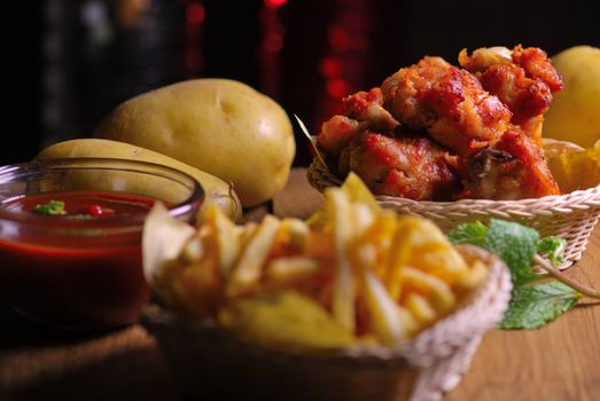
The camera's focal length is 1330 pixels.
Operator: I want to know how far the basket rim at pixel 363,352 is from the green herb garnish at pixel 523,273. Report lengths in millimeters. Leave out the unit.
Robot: 144
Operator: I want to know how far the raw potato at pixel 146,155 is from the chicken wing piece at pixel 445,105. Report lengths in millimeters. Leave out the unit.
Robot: 178
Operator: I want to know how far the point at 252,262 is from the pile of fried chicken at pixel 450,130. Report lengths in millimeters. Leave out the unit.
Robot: 200
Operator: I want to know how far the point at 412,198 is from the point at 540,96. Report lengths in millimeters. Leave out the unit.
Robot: 97
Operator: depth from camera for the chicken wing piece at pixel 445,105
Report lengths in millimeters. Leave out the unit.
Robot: 699
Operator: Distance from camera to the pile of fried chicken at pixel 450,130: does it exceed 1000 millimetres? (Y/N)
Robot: N
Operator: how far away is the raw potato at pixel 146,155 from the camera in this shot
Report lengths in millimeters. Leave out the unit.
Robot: 762
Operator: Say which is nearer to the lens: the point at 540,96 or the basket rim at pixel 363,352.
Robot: basket rim at pixel 363,352
